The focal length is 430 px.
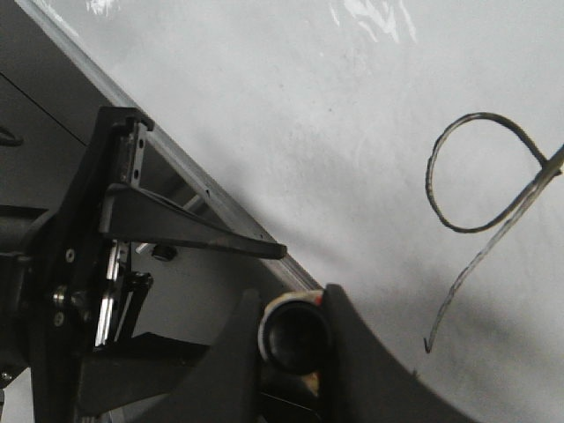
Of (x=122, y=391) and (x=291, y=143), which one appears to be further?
(x=291, y=143)

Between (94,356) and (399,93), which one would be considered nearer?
(94,356)

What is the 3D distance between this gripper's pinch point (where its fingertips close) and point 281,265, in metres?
0.174

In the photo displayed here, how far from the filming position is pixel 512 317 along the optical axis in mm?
198

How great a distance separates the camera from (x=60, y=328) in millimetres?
171

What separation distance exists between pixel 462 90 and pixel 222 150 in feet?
0.585

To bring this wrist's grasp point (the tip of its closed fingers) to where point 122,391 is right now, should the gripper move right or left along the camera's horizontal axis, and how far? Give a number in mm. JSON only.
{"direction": "left", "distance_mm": 66}

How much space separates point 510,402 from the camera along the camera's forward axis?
20.8 cm

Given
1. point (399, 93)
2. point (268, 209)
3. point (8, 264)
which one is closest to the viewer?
point (8, 264)

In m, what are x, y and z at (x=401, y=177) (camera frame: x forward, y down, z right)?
(0.220, -0.013, 0.059)

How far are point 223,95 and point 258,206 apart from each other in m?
0.083

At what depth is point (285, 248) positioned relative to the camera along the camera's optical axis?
0.197 meters

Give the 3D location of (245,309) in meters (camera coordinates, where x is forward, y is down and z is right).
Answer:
(0.098, 0.024, -0.009)

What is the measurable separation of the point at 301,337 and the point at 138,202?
4.73 inches

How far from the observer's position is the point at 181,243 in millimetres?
185

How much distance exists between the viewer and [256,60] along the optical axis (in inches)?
10.86

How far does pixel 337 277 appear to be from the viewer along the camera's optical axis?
0.264 m

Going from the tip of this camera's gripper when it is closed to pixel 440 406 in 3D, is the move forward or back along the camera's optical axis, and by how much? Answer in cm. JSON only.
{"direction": "back", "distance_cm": 5.4}

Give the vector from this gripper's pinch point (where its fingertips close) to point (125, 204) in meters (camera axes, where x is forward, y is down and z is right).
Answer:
(0.066, -0.031, -0.068)

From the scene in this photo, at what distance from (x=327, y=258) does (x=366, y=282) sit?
0.095 ft

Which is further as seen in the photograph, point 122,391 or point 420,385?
point 122,391

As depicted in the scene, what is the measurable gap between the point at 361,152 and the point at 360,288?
0.264ft

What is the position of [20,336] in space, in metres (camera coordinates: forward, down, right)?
(0.169, 0.052, -0.103)

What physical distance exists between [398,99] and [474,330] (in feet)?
0.389

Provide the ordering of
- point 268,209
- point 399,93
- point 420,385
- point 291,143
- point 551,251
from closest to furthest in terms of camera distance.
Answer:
point 420,385, point 551,251, point 399,93, point 291,143, point 268,209

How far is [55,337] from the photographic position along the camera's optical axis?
16.8 centimetres

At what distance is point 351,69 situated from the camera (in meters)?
0.228
